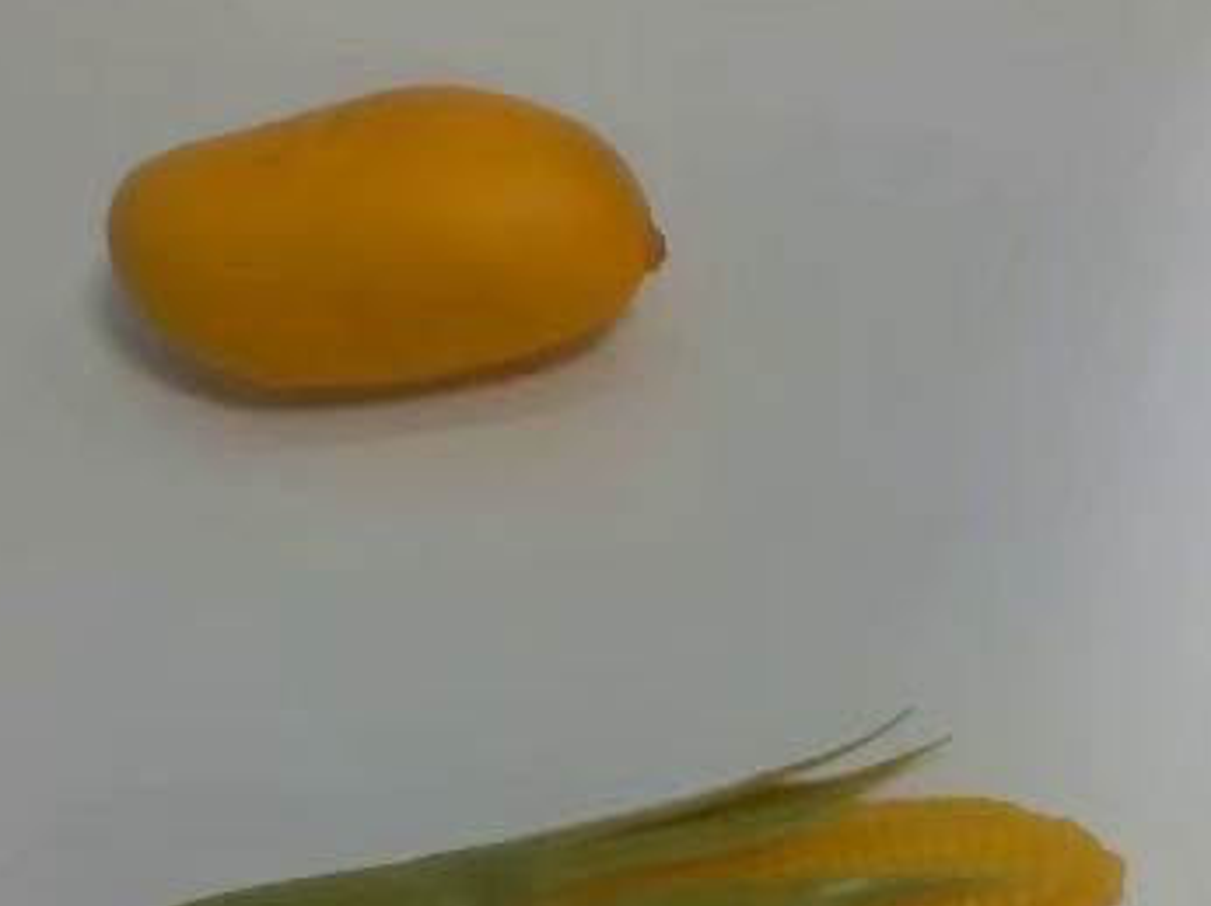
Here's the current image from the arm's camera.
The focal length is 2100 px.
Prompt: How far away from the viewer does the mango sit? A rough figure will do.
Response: about 446 millimetres

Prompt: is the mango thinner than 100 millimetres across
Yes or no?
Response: yes

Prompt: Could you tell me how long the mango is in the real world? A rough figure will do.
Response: about 113 millimetres

